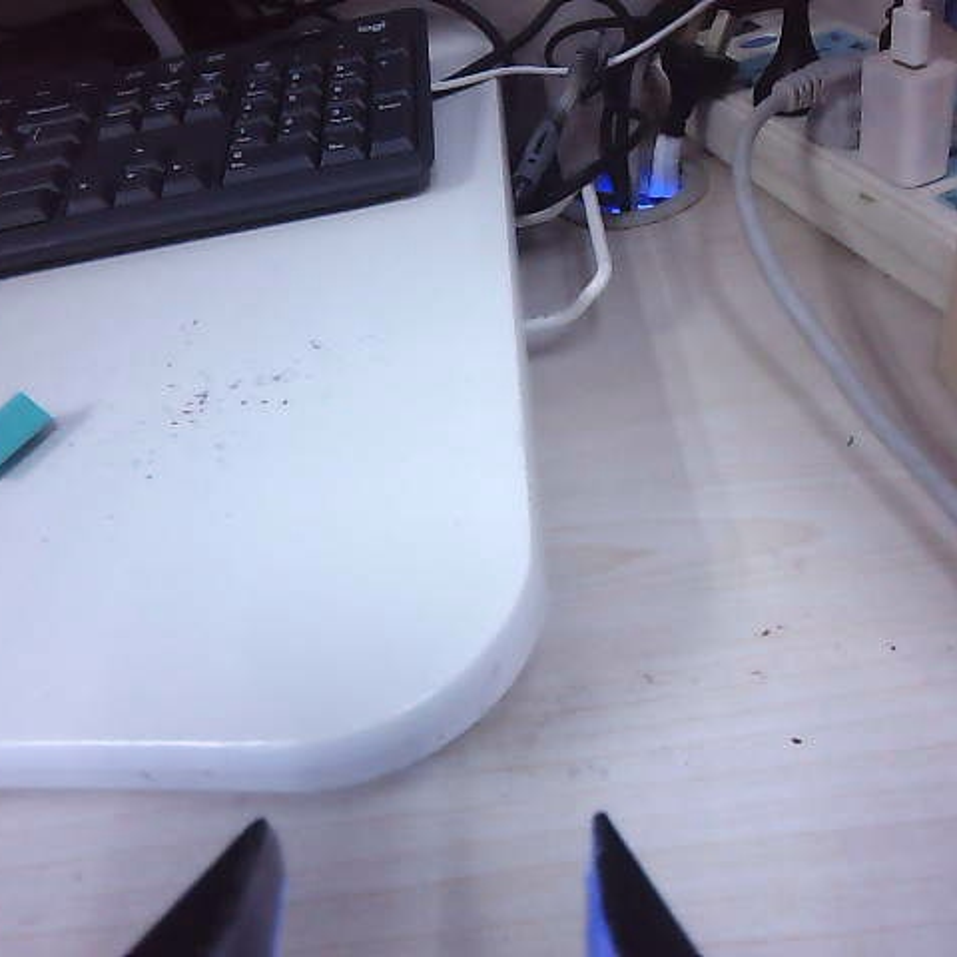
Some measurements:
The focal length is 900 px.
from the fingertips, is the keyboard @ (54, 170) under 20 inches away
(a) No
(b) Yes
(b) Yes
